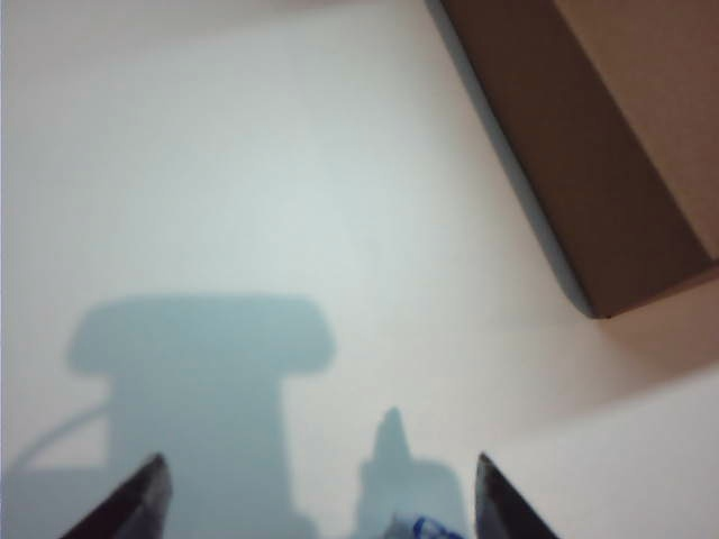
estimated 3D distance, the box at <584, 147> to the surface at <197, 376>	0.146 metres
farther from viewpoint the box at <584, 147> vs the surface at <185, 44>	the surface at <185, 44>
the surface at <164, 295> distance from lens	0.182 metres
camera range to the surface at <139, 517>	0.083 metres
